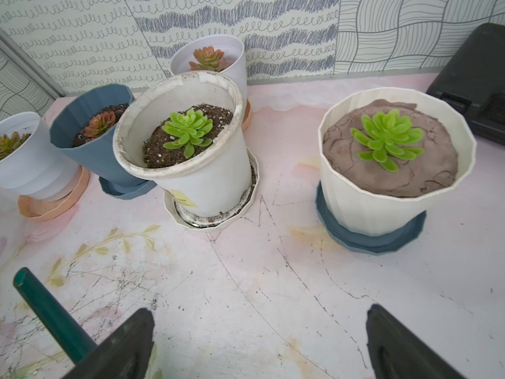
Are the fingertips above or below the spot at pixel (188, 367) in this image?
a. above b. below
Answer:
a
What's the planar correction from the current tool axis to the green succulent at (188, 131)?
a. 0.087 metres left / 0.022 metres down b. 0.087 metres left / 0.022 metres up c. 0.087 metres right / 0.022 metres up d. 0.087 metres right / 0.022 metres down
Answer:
b
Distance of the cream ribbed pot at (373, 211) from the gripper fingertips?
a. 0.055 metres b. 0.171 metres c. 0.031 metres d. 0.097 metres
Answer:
b
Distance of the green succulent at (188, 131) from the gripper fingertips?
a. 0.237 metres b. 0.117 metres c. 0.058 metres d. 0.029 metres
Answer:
a
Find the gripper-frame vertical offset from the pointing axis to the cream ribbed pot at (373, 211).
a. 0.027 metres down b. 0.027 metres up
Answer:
a
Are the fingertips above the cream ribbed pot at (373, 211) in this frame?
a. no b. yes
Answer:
a
